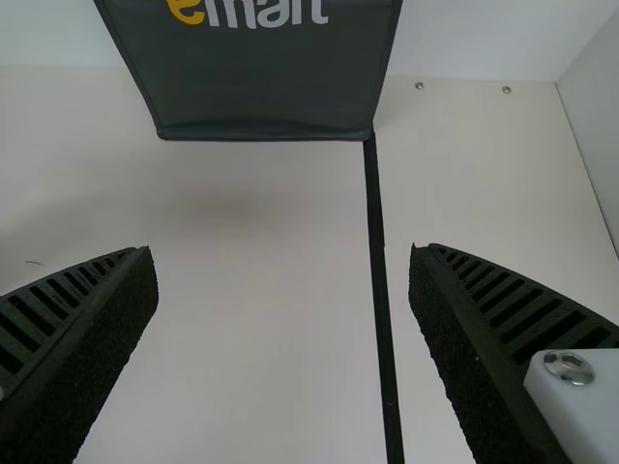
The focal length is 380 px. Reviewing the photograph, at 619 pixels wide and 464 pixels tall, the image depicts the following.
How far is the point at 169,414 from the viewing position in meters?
0.38

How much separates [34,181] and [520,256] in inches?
24.99

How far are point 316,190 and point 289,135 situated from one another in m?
0.09

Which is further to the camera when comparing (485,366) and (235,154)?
(235,154)

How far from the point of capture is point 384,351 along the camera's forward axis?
0.42m

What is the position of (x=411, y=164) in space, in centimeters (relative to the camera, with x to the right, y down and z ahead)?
(14.0, -9.3, 52.7)

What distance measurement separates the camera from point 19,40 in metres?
0.54

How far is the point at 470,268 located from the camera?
0.10 metres

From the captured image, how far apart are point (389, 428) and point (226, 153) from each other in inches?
15.39

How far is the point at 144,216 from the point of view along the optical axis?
477 mm

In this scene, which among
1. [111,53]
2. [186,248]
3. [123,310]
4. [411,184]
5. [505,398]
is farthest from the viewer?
[111,53]

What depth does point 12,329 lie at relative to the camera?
0.08 m

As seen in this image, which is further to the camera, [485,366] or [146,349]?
[146,349]

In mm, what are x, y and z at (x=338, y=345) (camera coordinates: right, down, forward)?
(31, 126, 420)

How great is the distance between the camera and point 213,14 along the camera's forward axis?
0.35 m

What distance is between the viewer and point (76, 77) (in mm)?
571

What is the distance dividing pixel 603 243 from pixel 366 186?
31.7 cm

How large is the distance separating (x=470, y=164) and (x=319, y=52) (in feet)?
0.89

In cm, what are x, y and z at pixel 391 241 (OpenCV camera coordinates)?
(10.1, 1.2, 47.6)

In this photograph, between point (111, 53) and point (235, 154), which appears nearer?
point (235, 154)

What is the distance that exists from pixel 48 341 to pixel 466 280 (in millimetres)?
93

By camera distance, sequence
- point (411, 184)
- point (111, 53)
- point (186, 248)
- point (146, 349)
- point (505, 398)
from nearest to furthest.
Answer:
point (505, 398) < point (146, 349) < point (186, 248) < point (411, 184) < point (111, 53)

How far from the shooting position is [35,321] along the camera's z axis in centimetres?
7.9
